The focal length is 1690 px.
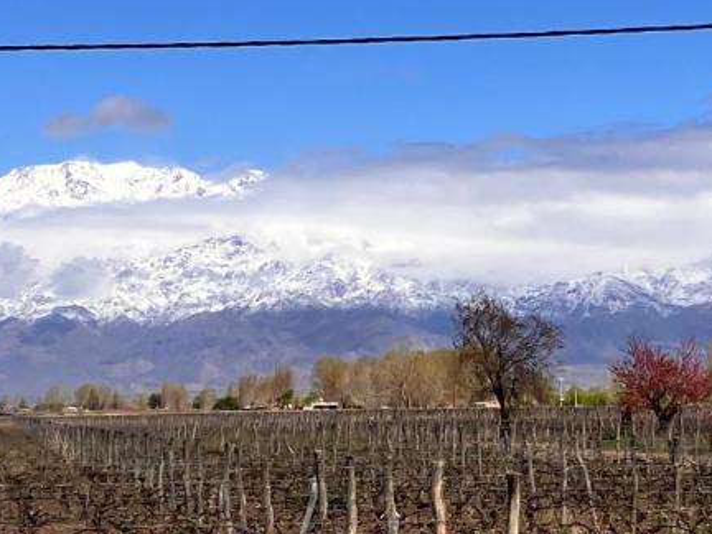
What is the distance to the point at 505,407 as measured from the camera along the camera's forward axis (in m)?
75.7

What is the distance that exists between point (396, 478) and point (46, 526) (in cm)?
1040

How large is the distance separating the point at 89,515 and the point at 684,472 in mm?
14522

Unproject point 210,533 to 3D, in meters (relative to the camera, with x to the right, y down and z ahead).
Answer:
(-2.15, 3.92, 24.84)

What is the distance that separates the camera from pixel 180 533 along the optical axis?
2906 cm

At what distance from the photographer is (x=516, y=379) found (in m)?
76.9

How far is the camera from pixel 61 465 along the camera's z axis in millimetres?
54293

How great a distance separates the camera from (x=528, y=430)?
2610 inches

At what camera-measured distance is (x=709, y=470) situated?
40.8 m

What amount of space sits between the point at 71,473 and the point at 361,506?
17154 mm

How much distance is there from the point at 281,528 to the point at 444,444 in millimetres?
29886

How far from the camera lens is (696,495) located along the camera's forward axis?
33897mm

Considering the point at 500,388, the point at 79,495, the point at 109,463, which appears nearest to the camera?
the point at 79,495

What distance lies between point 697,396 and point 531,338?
318 inches

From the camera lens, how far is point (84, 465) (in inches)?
1944

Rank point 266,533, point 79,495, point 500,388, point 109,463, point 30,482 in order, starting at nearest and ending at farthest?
1. point 266,533
2. point 79,495
3. point 30,482
4. point 109,463
5. point 500,388

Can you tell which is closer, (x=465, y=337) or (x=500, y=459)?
(x=500, y=459)

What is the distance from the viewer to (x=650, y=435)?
6647 centimetres

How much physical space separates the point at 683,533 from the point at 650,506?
2.63 m

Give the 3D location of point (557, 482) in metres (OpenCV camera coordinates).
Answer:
(4.76, 5.07, 39.67)

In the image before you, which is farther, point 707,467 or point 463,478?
point 707,467

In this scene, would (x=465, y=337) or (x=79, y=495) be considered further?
(x=465, y=337)

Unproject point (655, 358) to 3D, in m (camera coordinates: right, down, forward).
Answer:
(13.34, 4.08, 75.04)
